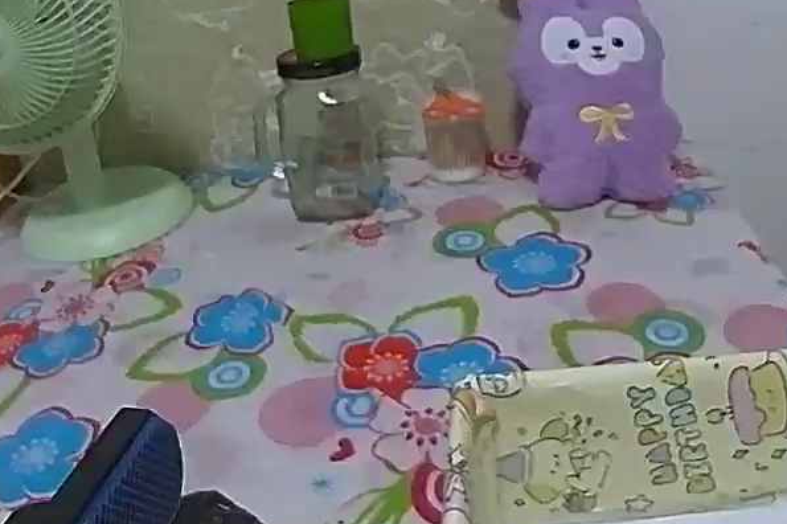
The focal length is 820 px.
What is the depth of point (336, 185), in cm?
67.3
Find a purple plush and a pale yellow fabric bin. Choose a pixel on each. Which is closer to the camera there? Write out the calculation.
Purple plush: pixel (587, 60), depth ≈ 68.4 cm
Pale yellow fabric bin: pixel (662, 436), depth ≈ 33.0 cm
Depths: 33.0 < 68.4
Answer: pale yellow fabric bin
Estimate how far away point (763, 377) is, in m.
0.324
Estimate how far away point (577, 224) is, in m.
0.660
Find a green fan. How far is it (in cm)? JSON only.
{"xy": [7, 29], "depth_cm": 51.5}
